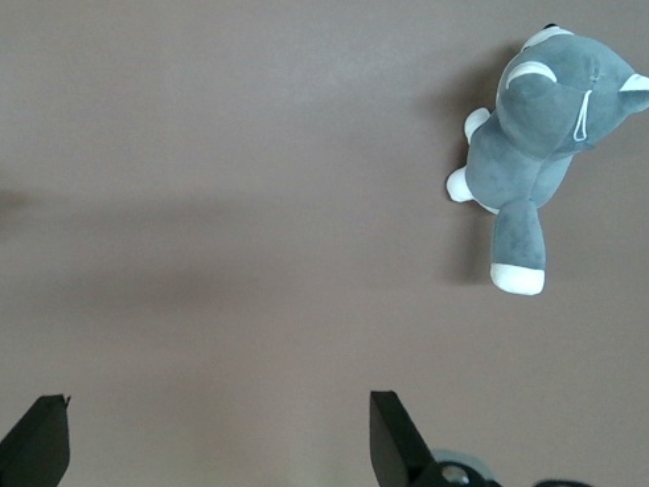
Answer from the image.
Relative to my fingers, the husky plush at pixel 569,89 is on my right.
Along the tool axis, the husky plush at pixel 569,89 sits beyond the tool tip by 12.0 in.
